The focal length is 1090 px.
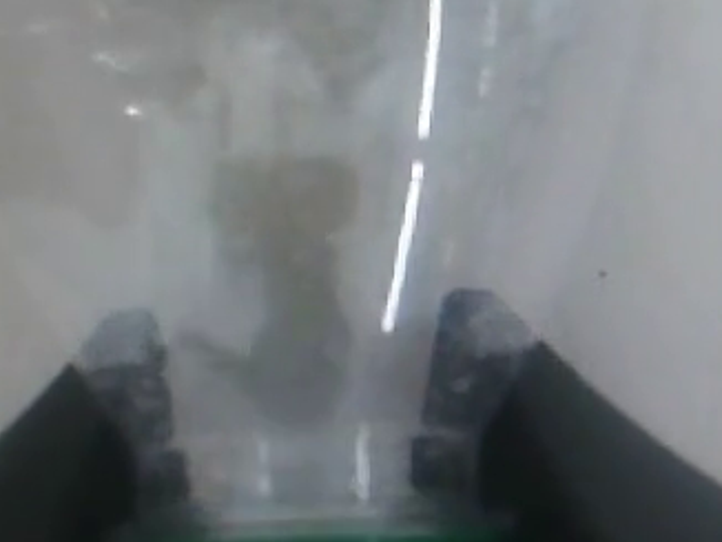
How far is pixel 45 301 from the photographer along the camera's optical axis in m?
0.139

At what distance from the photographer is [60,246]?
0.138 m

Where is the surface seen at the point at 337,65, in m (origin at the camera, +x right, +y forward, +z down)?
(-0.003, 0.130, -0.025)

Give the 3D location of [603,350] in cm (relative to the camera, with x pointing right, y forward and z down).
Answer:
(2.7, 12.5, 0.9)

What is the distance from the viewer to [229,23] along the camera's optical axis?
132mm

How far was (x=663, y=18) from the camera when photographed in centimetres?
12.5

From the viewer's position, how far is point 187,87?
0.435ft

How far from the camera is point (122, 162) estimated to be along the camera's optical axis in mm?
134

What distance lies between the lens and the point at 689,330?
4.83 inches

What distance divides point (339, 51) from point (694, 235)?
0.046 m

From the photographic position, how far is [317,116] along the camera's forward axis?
130 millimetres

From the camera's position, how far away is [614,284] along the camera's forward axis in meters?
0.125

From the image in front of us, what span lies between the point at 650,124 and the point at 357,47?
0.115ft

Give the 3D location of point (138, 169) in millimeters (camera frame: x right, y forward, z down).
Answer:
(-28, 134, -13)
